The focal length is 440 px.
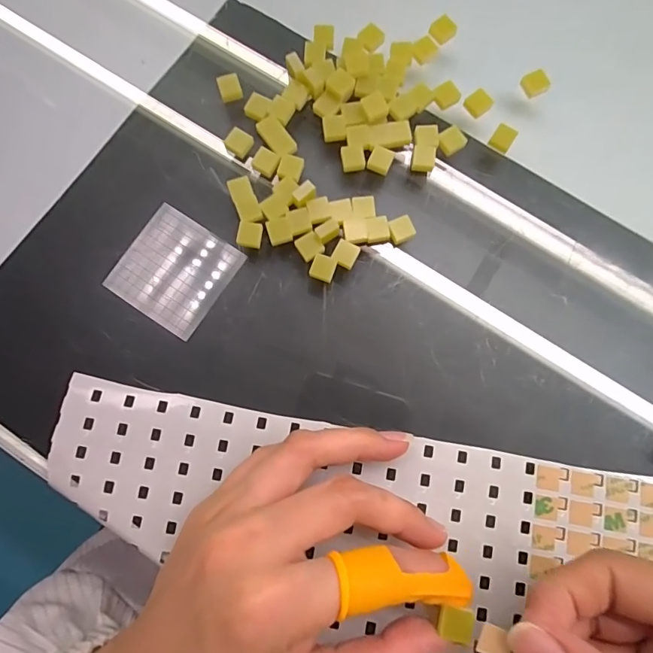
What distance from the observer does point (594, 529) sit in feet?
0.602

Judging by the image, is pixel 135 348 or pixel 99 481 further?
pixel 135 348

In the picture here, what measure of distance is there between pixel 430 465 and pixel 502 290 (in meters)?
0.861

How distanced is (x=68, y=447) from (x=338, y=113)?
19.4 centimetres

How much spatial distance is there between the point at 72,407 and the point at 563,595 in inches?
7.82

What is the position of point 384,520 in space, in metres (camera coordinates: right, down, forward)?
(0.021, 0.069, 0.157)

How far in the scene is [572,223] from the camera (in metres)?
1.077

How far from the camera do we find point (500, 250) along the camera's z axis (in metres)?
0.942

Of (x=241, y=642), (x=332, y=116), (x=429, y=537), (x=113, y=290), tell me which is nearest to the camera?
(x=241, y=642)

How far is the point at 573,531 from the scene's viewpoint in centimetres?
18.3

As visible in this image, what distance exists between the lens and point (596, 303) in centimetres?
86.4

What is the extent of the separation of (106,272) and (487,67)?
6.915ft

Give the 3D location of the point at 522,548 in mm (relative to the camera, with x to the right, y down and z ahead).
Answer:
(81, 92, 182)

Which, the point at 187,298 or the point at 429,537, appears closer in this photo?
the point at 429,537

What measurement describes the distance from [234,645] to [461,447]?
113 millimetres

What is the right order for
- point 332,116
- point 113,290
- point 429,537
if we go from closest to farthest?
point 429,537, point 332,116, point 113,290

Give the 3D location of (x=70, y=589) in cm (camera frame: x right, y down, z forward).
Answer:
(-13.6, 13.9, 23.3)

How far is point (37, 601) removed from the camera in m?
0.220

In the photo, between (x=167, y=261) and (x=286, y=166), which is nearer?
(x=286, y=166)

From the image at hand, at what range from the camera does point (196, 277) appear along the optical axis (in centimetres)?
248.2

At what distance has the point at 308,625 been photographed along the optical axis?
128 mm

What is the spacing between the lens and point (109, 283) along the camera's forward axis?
243.3 centimetres

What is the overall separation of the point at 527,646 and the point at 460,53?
48.85 inches
